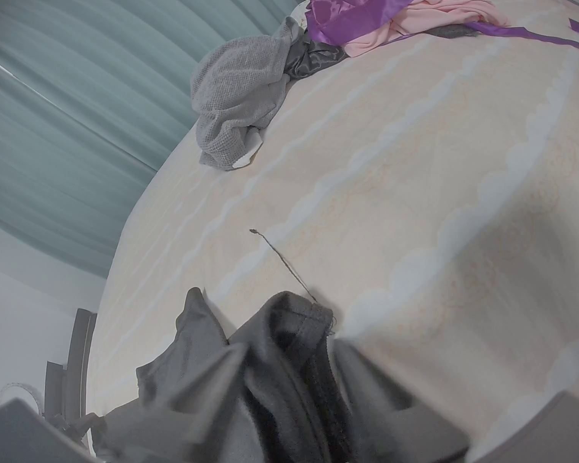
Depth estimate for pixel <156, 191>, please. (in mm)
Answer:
It's about 616 millimeters away.
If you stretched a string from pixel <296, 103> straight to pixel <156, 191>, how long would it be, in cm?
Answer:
They're about 61.3 centimeters apart.
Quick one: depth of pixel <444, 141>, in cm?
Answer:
Roughly 9.3 centimeters from the viewpoint.
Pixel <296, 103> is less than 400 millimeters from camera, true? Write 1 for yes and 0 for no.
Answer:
1
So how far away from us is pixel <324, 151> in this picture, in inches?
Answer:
It's about 6.0 inches away.
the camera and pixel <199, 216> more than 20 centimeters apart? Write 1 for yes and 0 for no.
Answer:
1
